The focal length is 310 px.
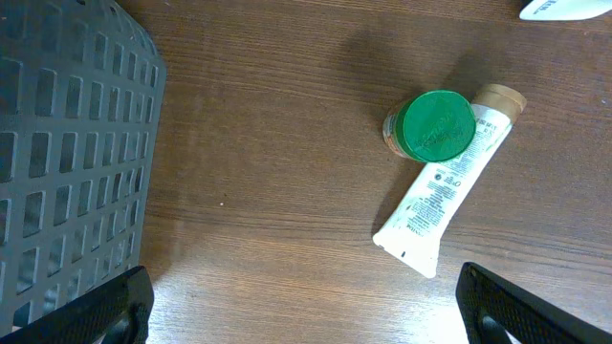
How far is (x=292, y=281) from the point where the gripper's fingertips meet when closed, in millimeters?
304

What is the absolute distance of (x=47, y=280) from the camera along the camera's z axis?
0.205m

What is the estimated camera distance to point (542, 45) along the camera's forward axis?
0.347 meters

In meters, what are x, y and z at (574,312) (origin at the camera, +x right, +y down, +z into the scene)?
(0.329, 0.173, 0.379)

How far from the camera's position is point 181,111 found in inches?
14.26

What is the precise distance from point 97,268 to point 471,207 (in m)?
0.395

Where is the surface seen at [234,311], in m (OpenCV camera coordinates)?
(-0.091, 0.173, 0.387)

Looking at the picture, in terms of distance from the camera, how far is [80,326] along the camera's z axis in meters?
0.066

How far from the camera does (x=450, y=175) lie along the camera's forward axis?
1.052 feet

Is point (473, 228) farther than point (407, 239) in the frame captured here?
Yes

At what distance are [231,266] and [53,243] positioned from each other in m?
0.204

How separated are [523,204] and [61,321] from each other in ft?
1.416

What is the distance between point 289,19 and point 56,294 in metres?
0.331

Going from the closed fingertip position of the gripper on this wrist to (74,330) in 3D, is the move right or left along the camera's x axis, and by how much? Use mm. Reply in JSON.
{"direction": "left", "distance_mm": 48}

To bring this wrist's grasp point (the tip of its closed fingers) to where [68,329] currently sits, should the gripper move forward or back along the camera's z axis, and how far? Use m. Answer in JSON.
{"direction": "back", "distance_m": 0.032}

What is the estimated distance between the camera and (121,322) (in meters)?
0.082

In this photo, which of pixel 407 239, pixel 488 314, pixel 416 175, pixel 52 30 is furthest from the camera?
pixel 416 175

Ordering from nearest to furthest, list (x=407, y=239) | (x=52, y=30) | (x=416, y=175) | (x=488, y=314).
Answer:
(x=488, y=314)
(x=52, y=30)
(x=407, y=239)
(x=416, y=175)

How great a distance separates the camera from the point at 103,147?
9.66 inches

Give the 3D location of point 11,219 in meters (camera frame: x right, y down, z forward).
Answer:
(-0.161, 0.025, 0.167)

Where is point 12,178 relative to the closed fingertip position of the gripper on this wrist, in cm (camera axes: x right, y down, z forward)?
(-15.5, -3.1, 6.8)

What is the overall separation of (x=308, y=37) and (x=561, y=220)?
0.369m

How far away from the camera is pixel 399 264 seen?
377 mm

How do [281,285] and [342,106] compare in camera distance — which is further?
[281,285]

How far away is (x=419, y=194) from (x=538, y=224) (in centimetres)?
15.9

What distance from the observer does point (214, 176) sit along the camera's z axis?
369 millimetres
